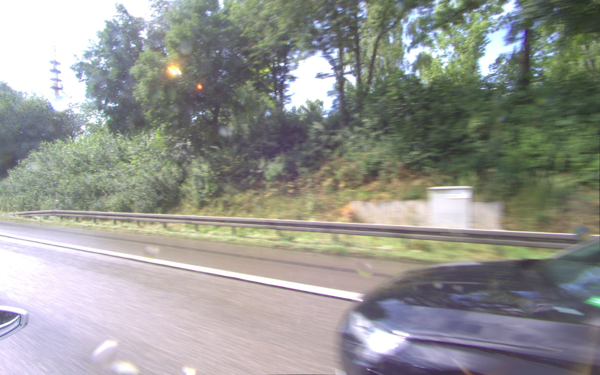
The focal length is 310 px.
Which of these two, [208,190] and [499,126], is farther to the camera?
[208,190]

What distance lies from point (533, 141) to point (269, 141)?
40.5 feet

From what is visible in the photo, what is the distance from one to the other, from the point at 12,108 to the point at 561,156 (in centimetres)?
5387

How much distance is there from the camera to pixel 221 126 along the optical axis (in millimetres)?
20798

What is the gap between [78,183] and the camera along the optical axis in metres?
22.5

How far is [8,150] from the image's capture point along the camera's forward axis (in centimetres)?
4038

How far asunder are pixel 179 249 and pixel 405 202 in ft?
24.9

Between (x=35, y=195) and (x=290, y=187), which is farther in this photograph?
(x=35, y=195)

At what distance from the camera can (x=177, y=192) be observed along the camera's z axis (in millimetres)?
18097

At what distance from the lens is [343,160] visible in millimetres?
14915

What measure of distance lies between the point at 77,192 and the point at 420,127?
2275 centimetres

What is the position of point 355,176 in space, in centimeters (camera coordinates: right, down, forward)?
(244, -71, 1361)

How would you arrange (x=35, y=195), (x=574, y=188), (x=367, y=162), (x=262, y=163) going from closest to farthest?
(x=574, y=188) → (x=367, y=162) → (x=262, y=163) → (x=35, y=195)

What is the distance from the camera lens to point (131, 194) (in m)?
19.2

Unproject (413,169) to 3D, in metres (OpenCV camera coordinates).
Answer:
(4.72, -0.96, 12.74)

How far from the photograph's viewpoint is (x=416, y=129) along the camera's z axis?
43.9 feet

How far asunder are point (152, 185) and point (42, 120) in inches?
1423

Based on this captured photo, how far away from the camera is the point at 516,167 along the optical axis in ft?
32.5

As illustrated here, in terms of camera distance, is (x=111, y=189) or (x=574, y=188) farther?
(x=111, y=189)

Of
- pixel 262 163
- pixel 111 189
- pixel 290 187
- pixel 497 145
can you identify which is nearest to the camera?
pixel 497 145

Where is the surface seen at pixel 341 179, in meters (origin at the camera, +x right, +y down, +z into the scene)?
(1.86, -0.59, 13.80)

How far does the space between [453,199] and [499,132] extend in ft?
13.2

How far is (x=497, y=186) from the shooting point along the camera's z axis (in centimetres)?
1023
